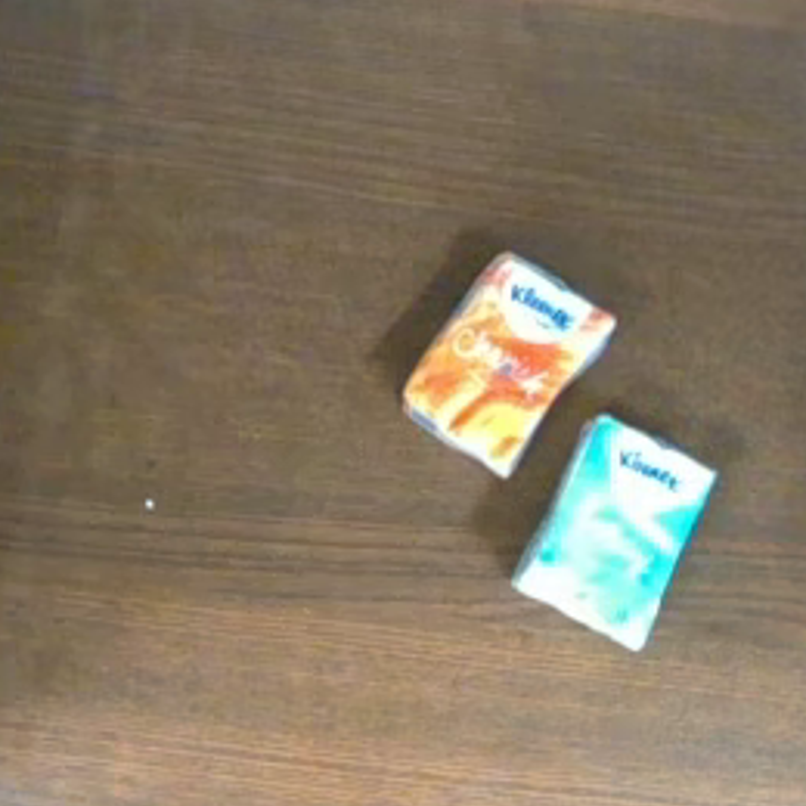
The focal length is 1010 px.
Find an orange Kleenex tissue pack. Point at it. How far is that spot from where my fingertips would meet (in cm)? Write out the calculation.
Where the fingertips would meet: pixel (405, 766), depth: about 9.5 cm
Orange Kleenex tissue pack: pixel (525, 333), depth: about 39.9 cm
Ahead = object depth - fingertip depth = 39.9 - 9.5 = 30.4 cm
Right of the fingertips: about 4.5 cm
Down from the fingertips: about -6.4 cm
Distance = sqrt(ahead^2 + right^2 + down^2) = sqrt(30.4^2 + 4.5^2 + (-6.4)^2) = 31.4 cm
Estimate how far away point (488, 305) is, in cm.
40.3
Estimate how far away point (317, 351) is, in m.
0.422
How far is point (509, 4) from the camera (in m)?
0.457
